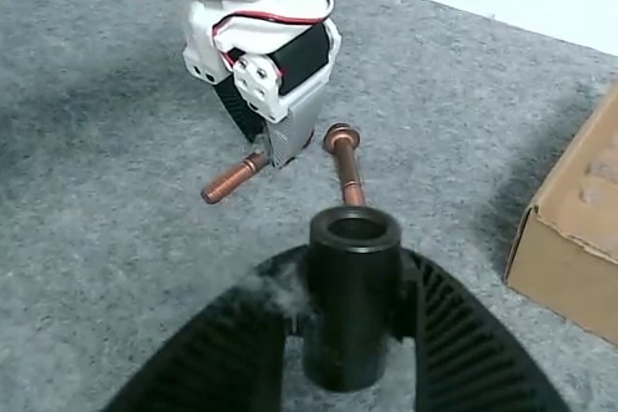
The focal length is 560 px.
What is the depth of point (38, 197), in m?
0.283
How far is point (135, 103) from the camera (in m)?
0.351
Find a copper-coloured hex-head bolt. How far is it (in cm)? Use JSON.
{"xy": [224, 184], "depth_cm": 28.9}
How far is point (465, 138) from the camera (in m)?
0.348
